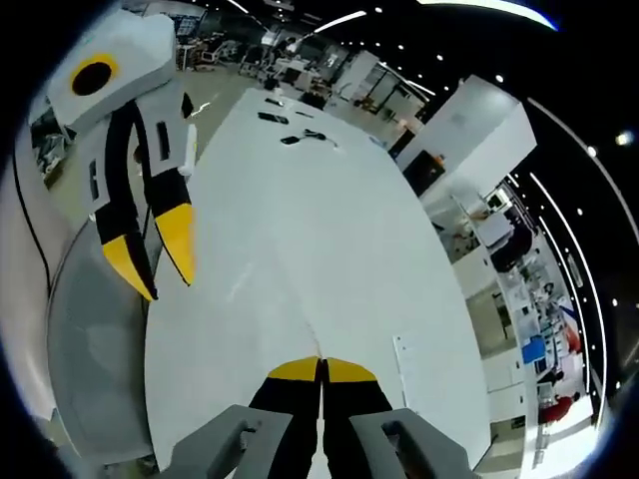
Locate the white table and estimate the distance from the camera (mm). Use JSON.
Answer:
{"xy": [329, 220], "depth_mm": 646}

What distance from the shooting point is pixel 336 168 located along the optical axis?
2.853 ft

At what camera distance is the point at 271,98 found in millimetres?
1077

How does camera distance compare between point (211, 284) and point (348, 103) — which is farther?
point (348, 103)

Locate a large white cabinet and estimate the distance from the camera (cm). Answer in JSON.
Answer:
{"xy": [469, 130], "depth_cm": 180.3}

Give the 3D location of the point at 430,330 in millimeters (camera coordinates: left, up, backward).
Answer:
(-372, -249, -613)

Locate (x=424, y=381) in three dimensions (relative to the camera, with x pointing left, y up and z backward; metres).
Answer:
(-0.307, -0.367, -0.488)

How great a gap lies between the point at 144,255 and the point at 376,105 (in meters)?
6.988

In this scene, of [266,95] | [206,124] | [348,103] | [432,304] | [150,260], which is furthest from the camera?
[348,103]

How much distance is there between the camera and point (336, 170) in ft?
2.826

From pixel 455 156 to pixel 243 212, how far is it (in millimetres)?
2647

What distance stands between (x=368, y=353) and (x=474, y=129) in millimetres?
2866

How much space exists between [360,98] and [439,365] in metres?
6.738

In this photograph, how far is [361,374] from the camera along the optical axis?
83mm

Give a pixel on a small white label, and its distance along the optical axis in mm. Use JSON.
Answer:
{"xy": [404, 361], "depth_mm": 496}

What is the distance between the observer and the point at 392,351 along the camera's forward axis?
1.624 feet

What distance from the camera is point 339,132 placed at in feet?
3.967

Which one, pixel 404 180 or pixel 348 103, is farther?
pixel 348 103

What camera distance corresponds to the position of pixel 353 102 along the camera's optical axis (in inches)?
197.71

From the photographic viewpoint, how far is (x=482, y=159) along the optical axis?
1.831 meters

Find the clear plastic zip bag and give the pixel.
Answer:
(256,290)
